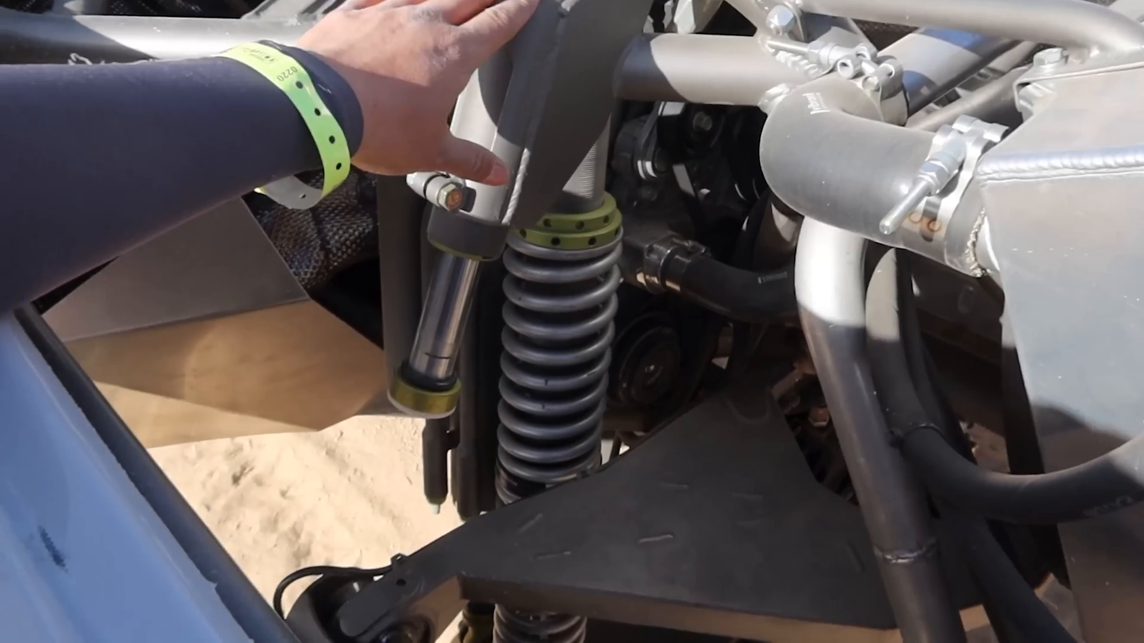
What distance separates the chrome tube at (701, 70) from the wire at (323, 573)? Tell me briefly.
Looks like 44.1cm.
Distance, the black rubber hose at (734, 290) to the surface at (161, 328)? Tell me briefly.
Roughly 43.7cm in a straight line.
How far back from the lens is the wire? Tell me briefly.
95.3cm from the camera.
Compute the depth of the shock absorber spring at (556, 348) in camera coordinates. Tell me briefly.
Roughly 101.9cm.
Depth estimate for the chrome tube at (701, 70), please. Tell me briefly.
Estimated at 89.1cm.
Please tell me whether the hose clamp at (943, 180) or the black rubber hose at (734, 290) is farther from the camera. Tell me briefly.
Probably the black rubber hose.
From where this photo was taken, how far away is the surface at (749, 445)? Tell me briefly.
Estimated at 107.2cm.
